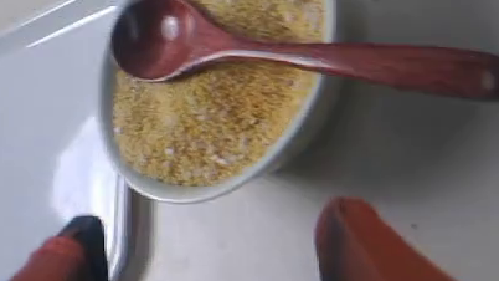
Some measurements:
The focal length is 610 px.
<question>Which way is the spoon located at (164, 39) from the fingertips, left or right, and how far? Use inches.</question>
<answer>left 0.8 inches</answer>
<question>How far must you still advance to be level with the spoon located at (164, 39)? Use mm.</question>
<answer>156 millimeters</answer>
